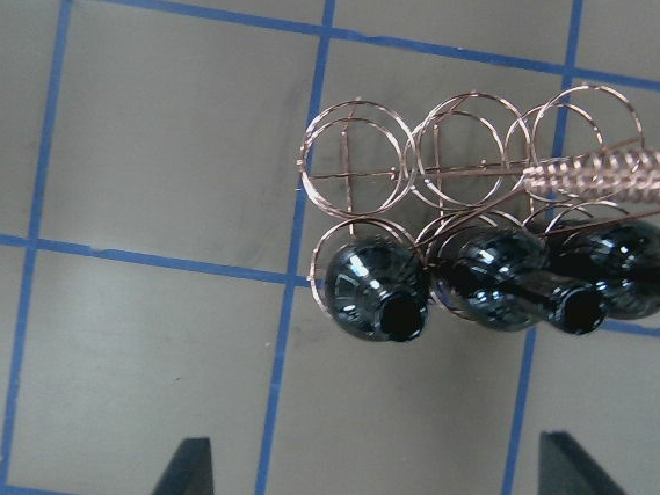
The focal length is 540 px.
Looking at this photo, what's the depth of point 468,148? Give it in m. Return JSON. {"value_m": 0.513}
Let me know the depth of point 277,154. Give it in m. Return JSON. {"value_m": 0.509}
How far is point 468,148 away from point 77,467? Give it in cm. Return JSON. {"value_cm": 48.2}
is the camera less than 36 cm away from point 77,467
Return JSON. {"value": false}
